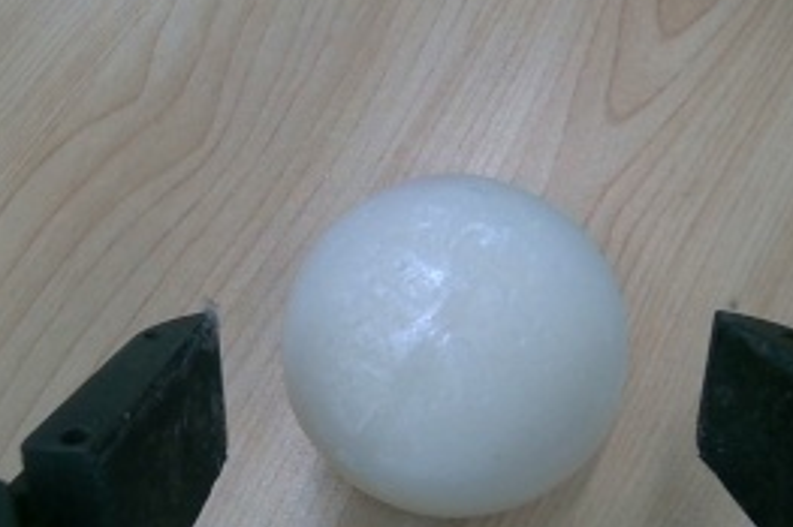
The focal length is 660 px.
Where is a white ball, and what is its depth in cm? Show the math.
Position in the image: (453, 344)
Edge pixels: (281, 346), (625, 346)
Size in pixels = 625 - 281 = 344 px
True size ≈ 6.3 cm
Distance = focal length × true size / size in pixels = 660 × 6.3 / 344 = 12.1 cm
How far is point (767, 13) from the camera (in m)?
0.166
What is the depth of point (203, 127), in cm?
17.4
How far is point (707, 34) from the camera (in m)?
0.166
